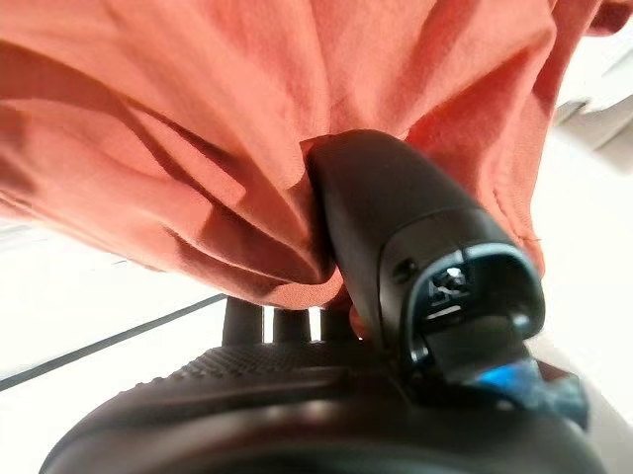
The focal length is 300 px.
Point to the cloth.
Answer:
(246, 118)

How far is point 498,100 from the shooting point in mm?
109
